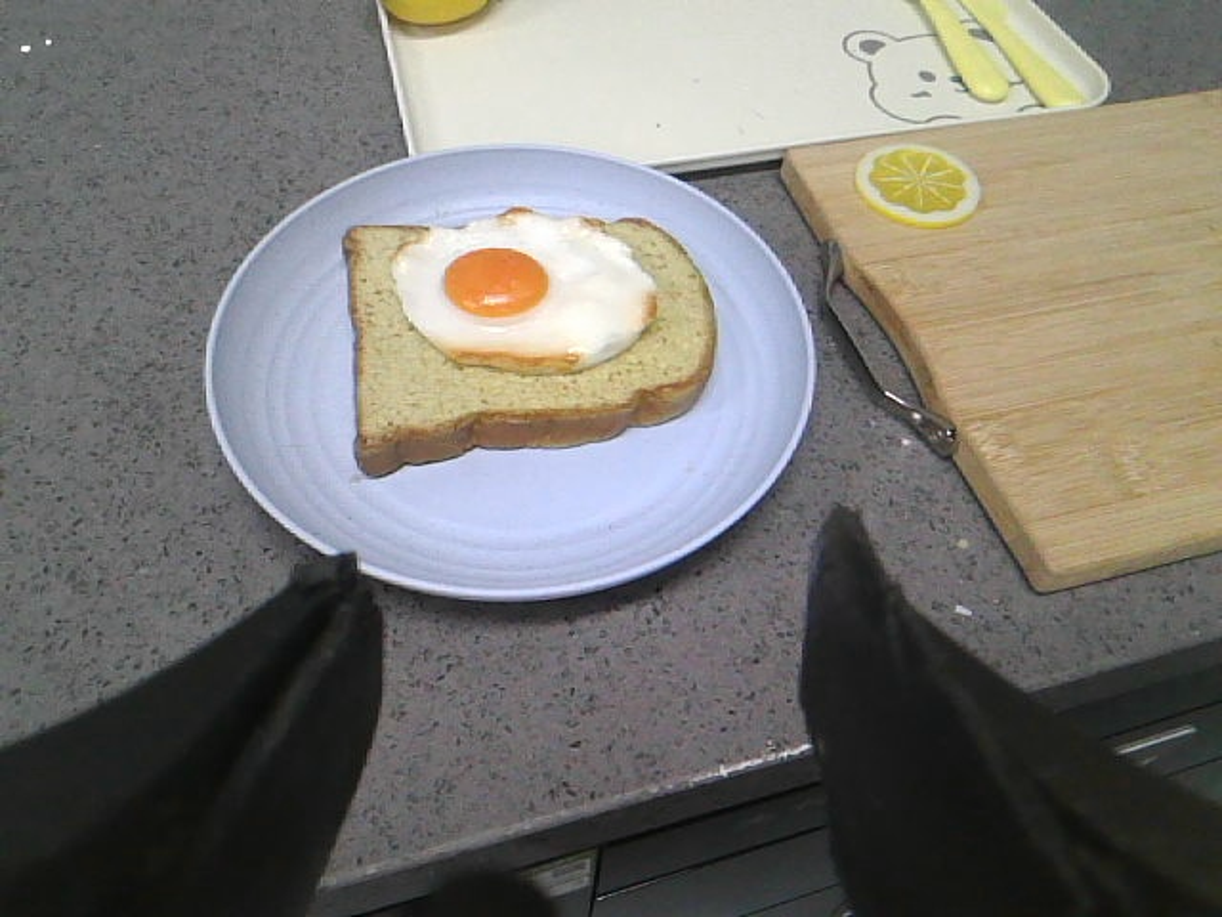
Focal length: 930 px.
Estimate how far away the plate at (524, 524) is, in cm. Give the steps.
Physical size ≈ 21.9 cm
Edges: (205, 373), (814, 373)
Apparent size = 814 - 205 = 609 px
Distance from the camera = focal length * physical size / apparent size = 930 * 21.9 / 609 = 33.4 cm
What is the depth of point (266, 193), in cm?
44.3
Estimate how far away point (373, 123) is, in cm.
48.1
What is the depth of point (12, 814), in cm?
6.2
